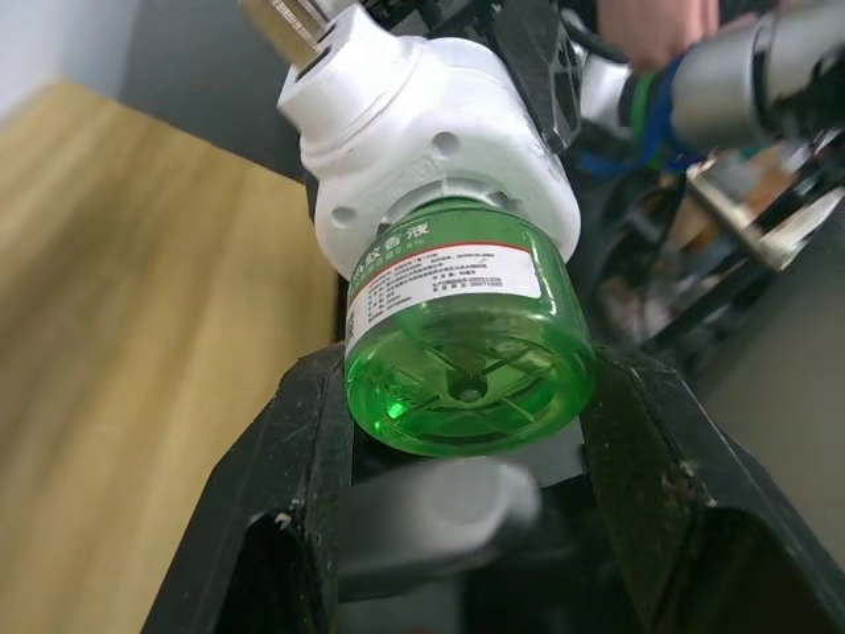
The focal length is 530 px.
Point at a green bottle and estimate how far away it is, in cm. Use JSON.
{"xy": [470, 362], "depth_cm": 8.2}
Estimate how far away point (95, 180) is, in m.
0.452
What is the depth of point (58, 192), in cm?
42.1
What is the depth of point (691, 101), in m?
0.284
